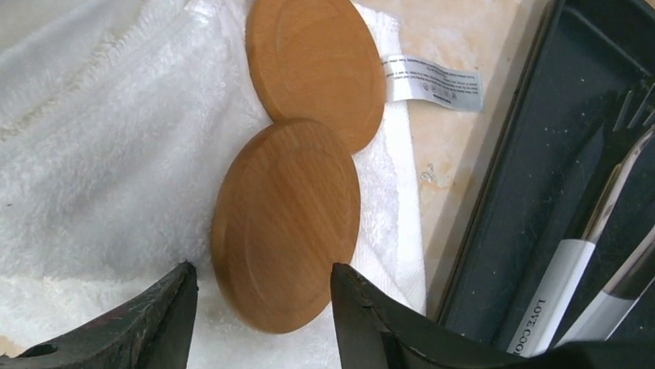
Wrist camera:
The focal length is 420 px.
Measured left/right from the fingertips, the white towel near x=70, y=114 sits 51mm to the left.
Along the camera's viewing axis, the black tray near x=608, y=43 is 304mm out.
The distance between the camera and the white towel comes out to 109mm.
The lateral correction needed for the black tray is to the right.
